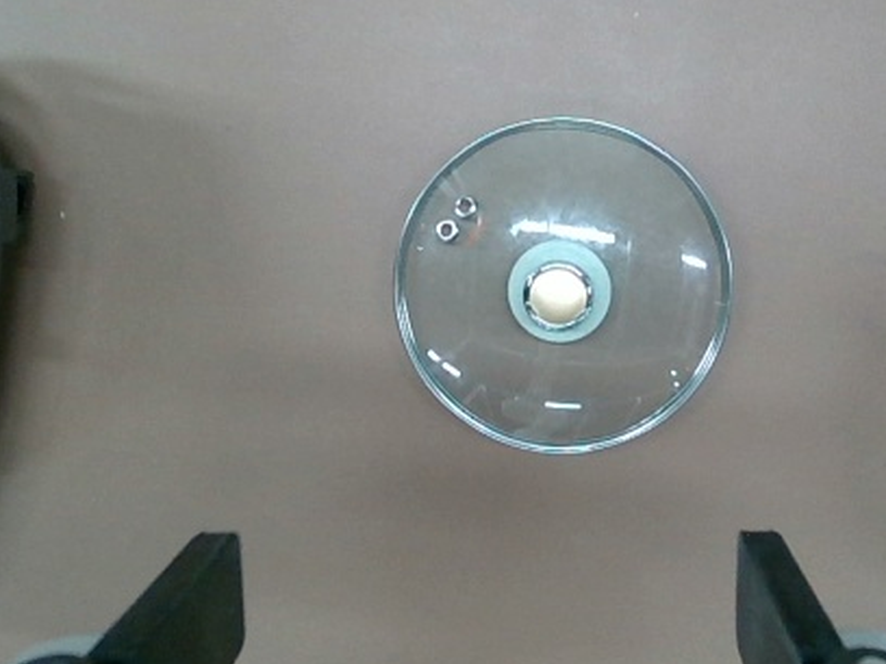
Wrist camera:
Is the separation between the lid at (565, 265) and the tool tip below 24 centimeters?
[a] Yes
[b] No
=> b
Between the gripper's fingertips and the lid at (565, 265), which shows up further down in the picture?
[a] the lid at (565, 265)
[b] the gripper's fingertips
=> b
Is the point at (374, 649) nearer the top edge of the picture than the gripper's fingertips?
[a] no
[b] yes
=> a
